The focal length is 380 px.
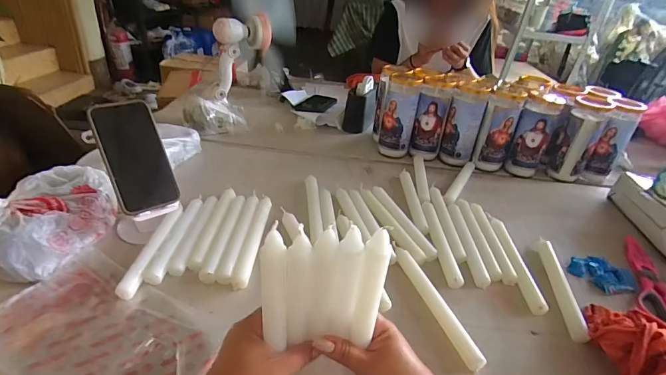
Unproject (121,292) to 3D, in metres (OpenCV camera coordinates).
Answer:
(-0.268, 0.134, 0.484)

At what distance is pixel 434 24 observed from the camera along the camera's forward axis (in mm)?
1473

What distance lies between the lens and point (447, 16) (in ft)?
4.793

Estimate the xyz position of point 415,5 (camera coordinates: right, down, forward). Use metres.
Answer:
(0.317, -0.697, 1.465)

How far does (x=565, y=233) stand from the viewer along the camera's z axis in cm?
71.5

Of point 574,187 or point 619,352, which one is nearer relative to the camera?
point 619,352

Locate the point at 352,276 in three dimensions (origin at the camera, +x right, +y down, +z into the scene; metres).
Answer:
(0.017, 0.078, 0.336)

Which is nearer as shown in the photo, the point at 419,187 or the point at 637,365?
the point at 637,365

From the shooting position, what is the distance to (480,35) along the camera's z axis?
5.004 feet

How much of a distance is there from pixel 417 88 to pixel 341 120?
26.3 centimetres

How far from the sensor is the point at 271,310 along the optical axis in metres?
0.334

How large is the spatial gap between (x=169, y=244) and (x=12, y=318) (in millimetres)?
190

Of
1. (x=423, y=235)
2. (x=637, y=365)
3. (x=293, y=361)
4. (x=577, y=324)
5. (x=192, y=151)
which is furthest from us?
(x=192, y=151)

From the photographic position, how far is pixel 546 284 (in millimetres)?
586

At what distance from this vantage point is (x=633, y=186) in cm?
78.7

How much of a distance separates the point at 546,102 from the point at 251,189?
65.8 cm

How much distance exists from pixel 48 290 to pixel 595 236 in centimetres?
88.7

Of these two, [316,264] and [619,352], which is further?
[619,352]

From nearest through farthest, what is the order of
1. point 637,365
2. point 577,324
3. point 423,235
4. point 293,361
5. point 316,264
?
point 316,264
point 293,361
point 637,365
point 577,324
point 423,235

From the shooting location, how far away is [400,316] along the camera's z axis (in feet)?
1.655

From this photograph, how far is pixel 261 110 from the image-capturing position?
1.112 metres

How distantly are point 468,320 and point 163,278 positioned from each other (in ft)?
1.347

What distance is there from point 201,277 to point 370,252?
29.5cm
